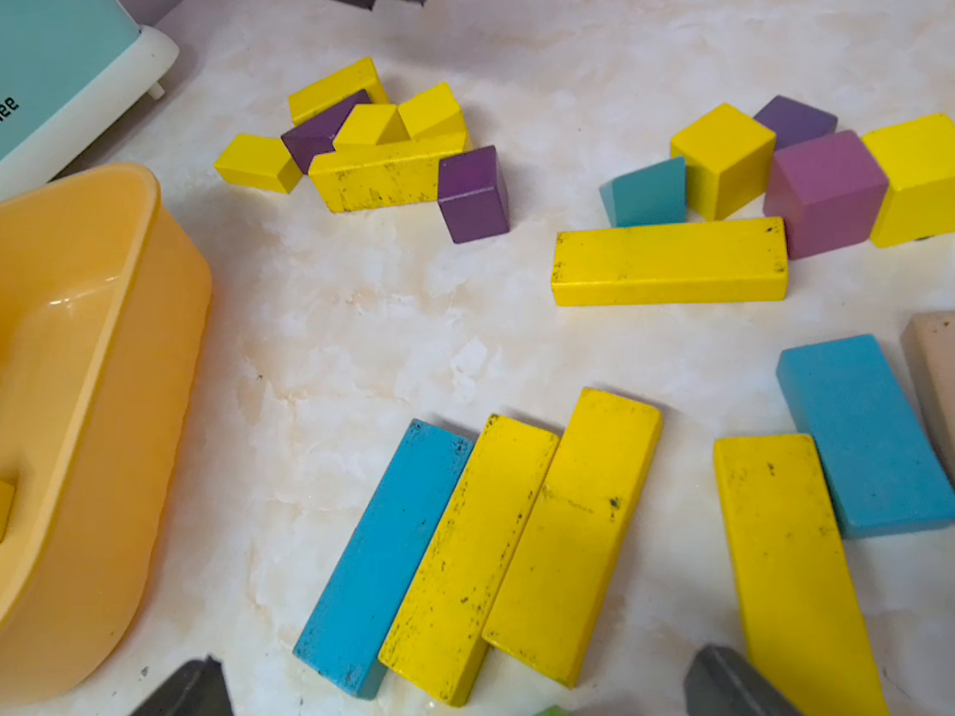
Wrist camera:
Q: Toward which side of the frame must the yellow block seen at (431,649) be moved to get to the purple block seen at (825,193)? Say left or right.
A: right
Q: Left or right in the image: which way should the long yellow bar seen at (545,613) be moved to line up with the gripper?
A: left
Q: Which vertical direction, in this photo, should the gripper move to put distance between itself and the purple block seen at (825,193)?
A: down
